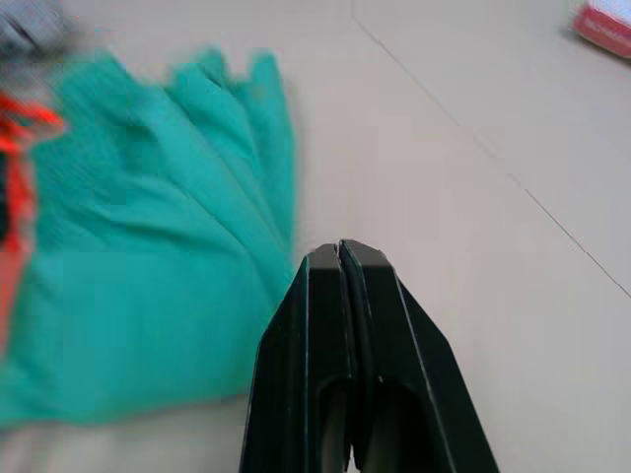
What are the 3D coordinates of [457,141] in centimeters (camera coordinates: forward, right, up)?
(24.4, 9.1, 5.9)

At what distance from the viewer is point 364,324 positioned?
0.210 feet

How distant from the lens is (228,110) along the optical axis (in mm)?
196

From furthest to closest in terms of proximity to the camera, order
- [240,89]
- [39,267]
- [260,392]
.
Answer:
[240,89]
[39,267]
[260,392]

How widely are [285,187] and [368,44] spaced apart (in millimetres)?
179

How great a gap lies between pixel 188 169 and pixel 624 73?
32.5 centimetres

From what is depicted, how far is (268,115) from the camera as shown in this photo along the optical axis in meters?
0.211

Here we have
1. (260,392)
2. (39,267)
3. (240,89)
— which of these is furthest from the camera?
(240,89)

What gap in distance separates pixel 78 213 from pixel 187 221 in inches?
1.97

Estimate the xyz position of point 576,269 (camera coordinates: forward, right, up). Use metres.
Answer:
(0.174, 0.119, -0.016)

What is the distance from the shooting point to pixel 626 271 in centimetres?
17.0

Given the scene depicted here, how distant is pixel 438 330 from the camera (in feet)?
0.217

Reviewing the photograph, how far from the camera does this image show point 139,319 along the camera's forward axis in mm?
136

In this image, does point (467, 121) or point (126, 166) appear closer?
point (126, 166)

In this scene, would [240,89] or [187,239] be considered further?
[240,89]

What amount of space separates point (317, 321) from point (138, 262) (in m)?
0.108

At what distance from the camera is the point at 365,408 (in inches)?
2.37

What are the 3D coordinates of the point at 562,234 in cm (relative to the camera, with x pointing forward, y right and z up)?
(18.9, 12.2, 0.0)

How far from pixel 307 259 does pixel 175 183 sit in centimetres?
10.2

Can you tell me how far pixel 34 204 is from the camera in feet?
0.527

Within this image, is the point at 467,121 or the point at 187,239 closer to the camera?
the point at 187,239

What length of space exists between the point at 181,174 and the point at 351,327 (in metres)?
0.123

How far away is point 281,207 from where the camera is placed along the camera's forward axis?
0.597ft
